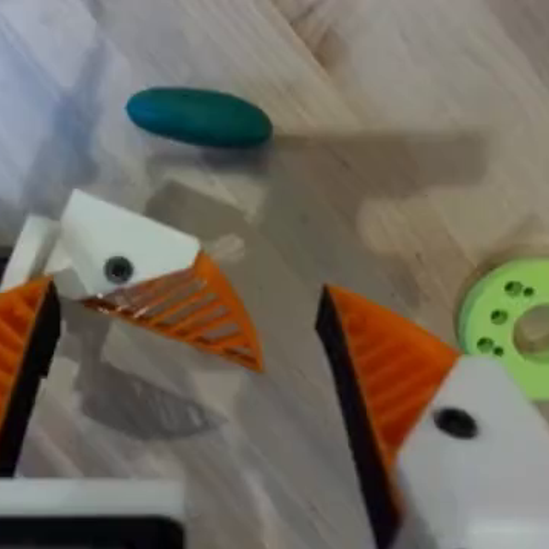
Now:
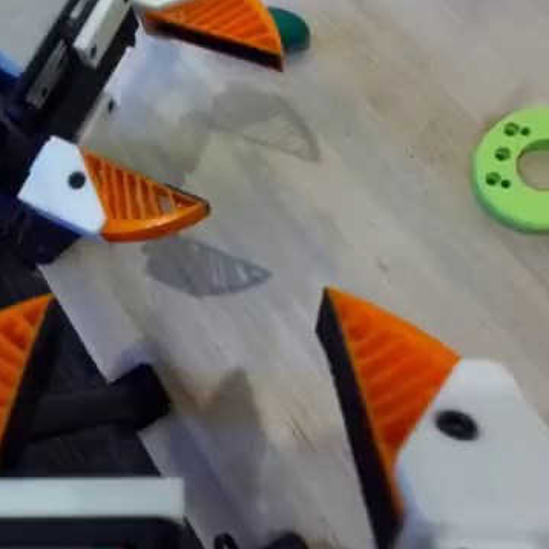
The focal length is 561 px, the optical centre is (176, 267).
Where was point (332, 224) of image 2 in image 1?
[297, 368]
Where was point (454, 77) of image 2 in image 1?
[451, 197]
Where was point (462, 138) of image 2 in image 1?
[452, 277]
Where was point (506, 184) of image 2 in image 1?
[499, 352]
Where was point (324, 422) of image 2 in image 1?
out of view
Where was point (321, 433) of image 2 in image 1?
out of view
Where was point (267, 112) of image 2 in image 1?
[218, 225]
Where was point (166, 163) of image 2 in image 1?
hidden
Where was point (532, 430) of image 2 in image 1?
on the gripper
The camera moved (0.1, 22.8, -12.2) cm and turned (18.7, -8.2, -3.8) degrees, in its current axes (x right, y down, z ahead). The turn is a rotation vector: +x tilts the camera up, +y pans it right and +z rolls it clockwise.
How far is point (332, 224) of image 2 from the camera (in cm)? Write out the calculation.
Same point in image 1: (297, 368)
Lens distortion: small
With the camera's turn undone = (297, 368) rotated by (-18.7, 8.2, 3.8) degrees = (392, 600)
Shift in y = 600 − 224 = 376 px
Pixels from centre = 600 − 267 = 333 px
Depth = (focal length × move down − pixels from centre × move ahead) / shift = (561 × 22.8 − 333 × (-12.2)) / 376 = (12790.8 − (-4062.6)) / 376 = 16853.4 / 376 = 44.8 cm
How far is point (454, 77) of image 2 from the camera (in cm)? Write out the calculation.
Same point in image 1: (451, 197)
Lens distortion: small
With the camera's turn undone = (451, 197) rotated by (-18.7, 8.2, 3.8) degrees = (564, 408)
Shift in y = 408 − 77 = 331 px
Pixels from centre = 408 − 267 = 141 px
Depth = (focal length × move down − pixels from centre × move ahead) / shift = (561 × 22.8 − 141 × (-12.2)) / 331 = (12790.8 − (-1720.2)) / 331 = 14511 / 331 = 43.8 cm
